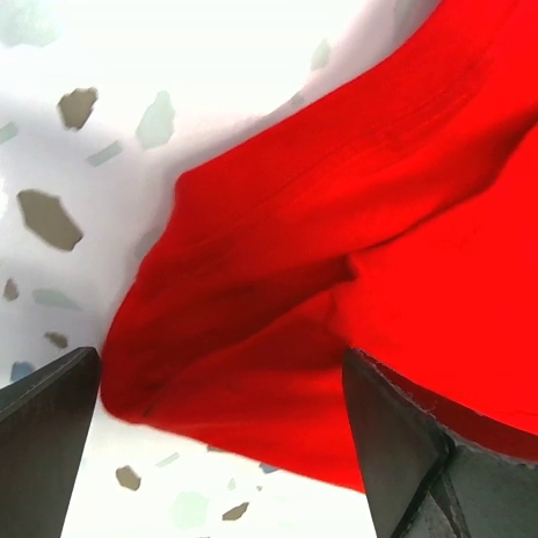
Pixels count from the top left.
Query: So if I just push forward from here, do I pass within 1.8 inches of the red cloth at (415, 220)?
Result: no
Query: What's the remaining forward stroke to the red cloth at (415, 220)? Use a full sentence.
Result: Moving straight along its axis, the tool tip reaches the level of the red cloth at (415, 220) after 3.5 centimeters.
